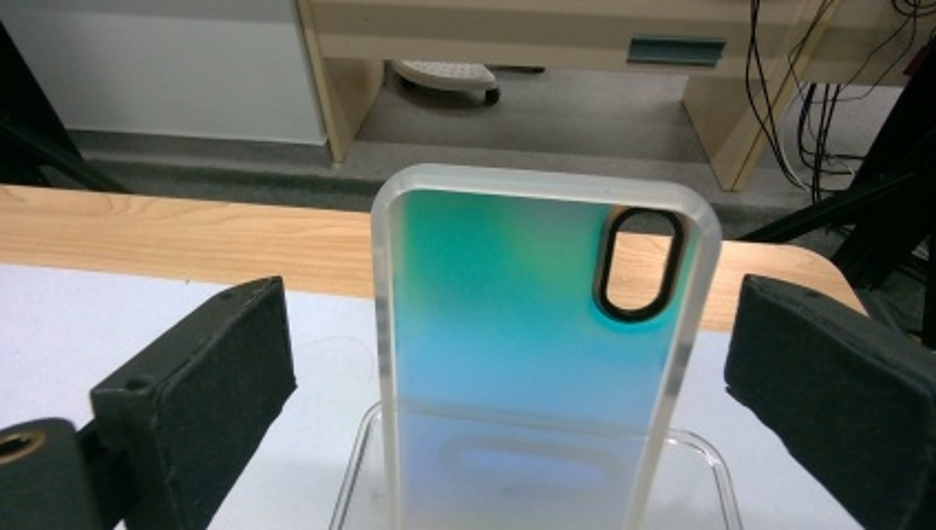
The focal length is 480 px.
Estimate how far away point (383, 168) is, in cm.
147.7
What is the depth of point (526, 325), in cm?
11.8
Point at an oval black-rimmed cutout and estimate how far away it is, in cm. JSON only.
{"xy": [625, 314], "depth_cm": 11.4}
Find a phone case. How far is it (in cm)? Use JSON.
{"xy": [530, 374], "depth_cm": 12.5}
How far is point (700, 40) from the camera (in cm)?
111.9
